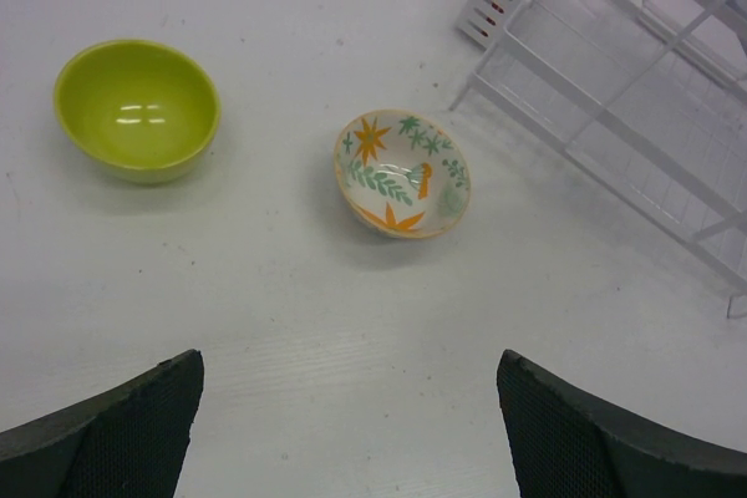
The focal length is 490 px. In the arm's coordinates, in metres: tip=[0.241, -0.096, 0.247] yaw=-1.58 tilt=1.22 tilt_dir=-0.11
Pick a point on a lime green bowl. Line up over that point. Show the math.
Lime green bowl: pixel (135, 102)
Going straight down, the gripper lands at: (269, 443)
Gap right in the image ≈ -0.128 m
Gap up in the image ≈ 0.255 m
Image right, in the arm's axes = (cos(yaw), sin(yaw)) = (cos(-1.58), sin(-1.58)) = (-0.009, -1.000)
Image up, in the arm's axes = (-sin(yaw), cos(yaw)) = (1.000, -0.009)
Move = gap right × image right + gap up × image up = -0.128 × (-0.009, -1.000) + 0.255 × (1.000, -0.009) = (0.256, 0.126) m
Goal = tip + move = (0.241, -0.096) + (0.256, 0.126) = (0.497, 0.030) m
Distance to move = √(0.256² + 0.126²) = 0.285 m
Lined up to begin with (within 0.02 m)? 0.285 ≥ 0.02, so no
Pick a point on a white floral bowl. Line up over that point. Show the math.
White floral bowl: pixel (401, 171)
Going straight down, the gripper lands at: (269, 443)
Gap right in the image ≈ 0.101 m
Gap up in the image ≈ 0.245 m
Image right, in the arm's axes = (cos(yaw), sin(yaw)) = (cos(-1.58), sin(-1.58)) = (-0.009, -1.000)
Image up, in the arm's axes = (-sin(yaw), cos(yaw)) = (1.000, -0.009)
Move = gap right × image right + gap up × image up = 0.101 × (-0.009, -1.000) + 0.245 × (1.000, -0.009) = (0.244, -0.103) m
Goal = tip + move = (0.241, -0.096) + (0.244, -0.103) = (0.485, -0.199) m
Distance to move = √(0.244² + (-0.103)²) = 0.265 m
Lined up to begin with (within 0.02 m)? 0.265 ≥ 0.02, so no
